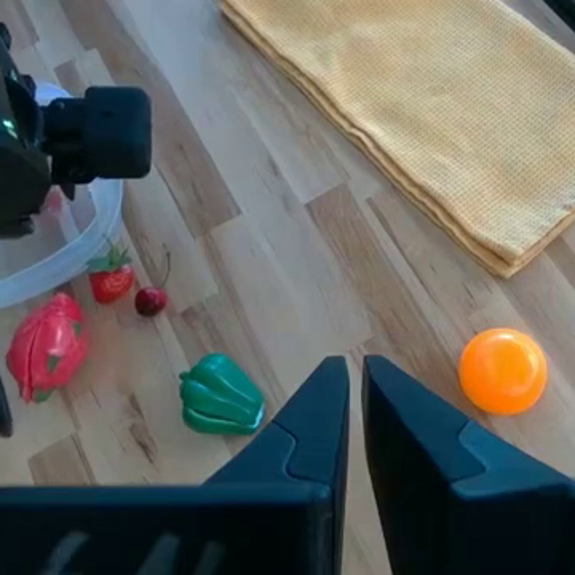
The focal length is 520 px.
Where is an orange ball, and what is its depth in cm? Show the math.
Position in the image: (502, 371)
Endpoints: (457, 372), (548, 372)
Apparent size = 548 - 457 = 91 px
Physical size: about 5.6 cm
Depth = focal length * physical size / apparent size = 520 * 5.6 / 91 = 32.0 cm
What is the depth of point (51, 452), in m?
0.371
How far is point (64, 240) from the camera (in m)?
0.431
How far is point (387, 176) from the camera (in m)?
0.422
